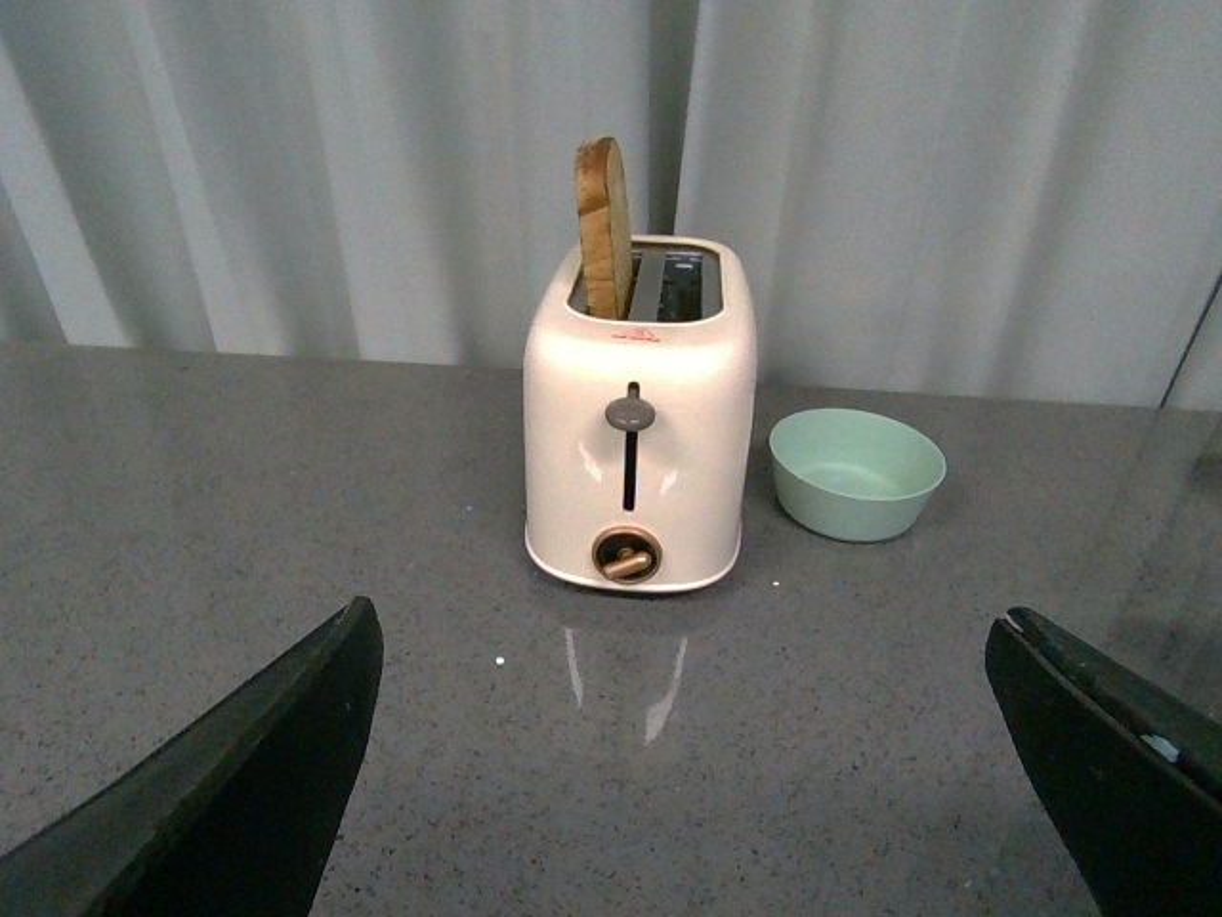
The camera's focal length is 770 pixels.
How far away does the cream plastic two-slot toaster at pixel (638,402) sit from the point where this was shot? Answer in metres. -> Approximately 0.368 metres.
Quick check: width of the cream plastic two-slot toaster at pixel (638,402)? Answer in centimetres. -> About 12.1 centimetres, judging by the image.
